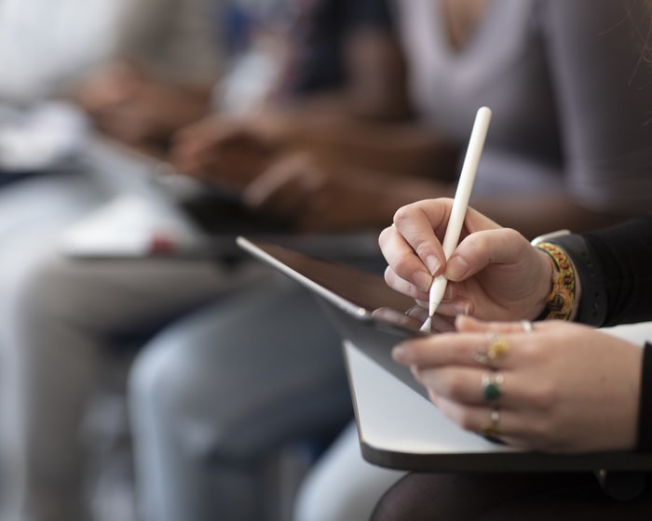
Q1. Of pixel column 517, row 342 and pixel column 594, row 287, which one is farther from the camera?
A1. Pixel column 594, row 287.

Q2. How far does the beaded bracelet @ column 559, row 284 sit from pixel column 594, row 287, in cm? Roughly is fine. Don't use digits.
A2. Three centimetres.

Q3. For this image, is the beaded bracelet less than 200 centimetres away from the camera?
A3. Yes.

